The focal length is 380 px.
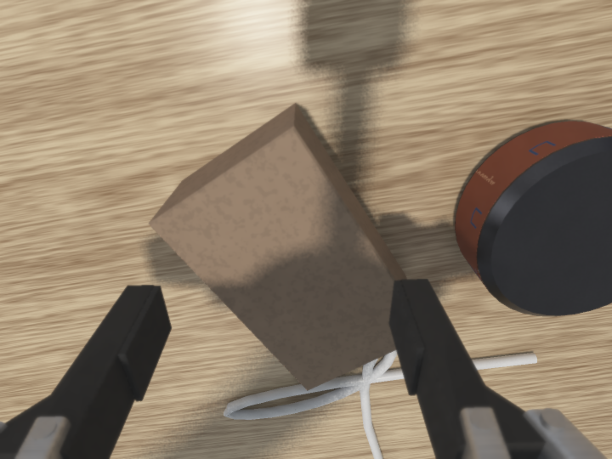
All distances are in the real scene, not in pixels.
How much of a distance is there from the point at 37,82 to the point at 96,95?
23 millimetres

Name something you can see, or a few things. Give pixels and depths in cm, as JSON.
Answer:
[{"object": "can", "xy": [542, 220], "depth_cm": 15.0}, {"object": "box", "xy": [287, 250], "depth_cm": 14.2}]

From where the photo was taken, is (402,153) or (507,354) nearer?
(402,153)

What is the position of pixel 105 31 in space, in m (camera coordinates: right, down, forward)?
(-0.078, -0.078, 0.149)

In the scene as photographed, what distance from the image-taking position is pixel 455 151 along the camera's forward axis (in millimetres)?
173

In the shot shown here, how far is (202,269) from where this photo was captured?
0.145 meters

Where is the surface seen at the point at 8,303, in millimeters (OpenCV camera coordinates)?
(-164, 41, 209)

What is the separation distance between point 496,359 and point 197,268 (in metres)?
0.189

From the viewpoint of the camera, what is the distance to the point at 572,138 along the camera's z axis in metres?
0.145

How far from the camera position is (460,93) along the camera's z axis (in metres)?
0.161

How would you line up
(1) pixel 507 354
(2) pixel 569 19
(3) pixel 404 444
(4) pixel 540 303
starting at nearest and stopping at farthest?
1. (2) pixel 569 19
2. (4) pixel 540 303
3. (1) pixel 507 354
4. (3) pixel 404 444

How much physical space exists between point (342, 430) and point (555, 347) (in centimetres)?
14.7

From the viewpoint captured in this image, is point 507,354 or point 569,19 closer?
point 569,19

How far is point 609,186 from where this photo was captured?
144 mm

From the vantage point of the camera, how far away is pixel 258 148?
12.7 centimetres

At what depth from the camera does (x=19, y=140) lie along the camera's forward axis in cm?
16.8

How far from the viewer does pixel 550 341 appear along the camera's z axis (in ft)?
0.747

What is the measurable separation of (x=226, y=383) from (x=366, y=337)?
0.121m
